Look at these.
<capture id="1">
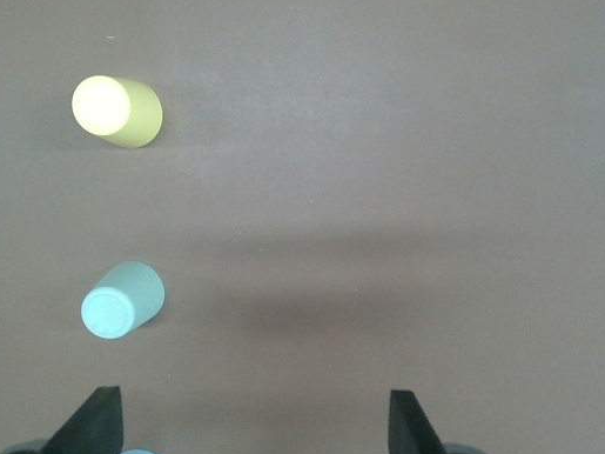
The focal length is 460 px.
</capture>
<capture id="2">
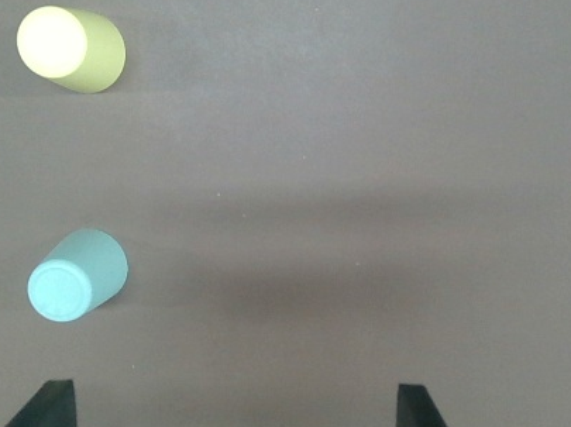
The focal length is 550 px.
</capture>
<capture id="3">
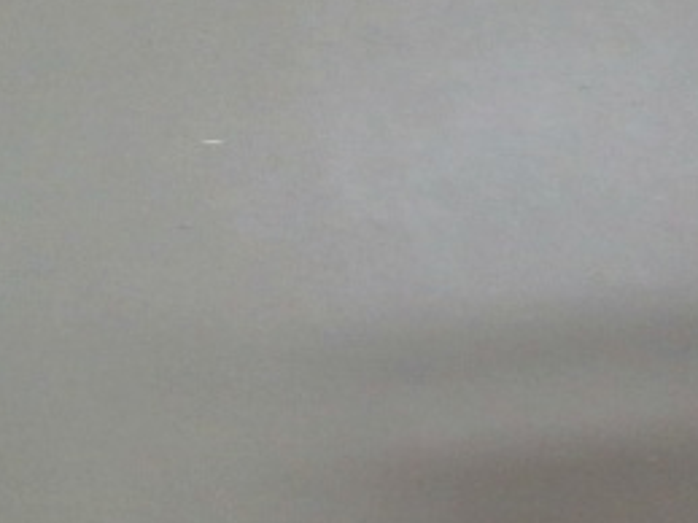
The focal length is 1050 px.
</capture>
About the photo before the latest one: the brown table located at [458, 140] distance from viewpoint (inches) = 20.9
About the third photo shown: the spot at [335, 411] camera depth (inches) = 22.5
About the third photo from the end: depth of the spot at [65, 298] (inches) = 21.4
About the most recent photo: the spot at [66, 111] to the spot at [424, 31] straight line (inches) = 7.9
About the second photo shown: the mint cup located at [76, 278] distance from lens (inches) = 18.2
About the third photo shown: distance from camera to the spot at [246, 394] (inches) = 22.9
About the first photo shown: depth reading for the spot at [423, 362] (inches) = 22.3
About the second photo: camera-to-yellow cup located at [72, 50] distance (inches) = 16.9
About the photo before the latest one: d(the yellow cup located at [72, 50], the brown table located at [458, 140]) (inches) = 14.1
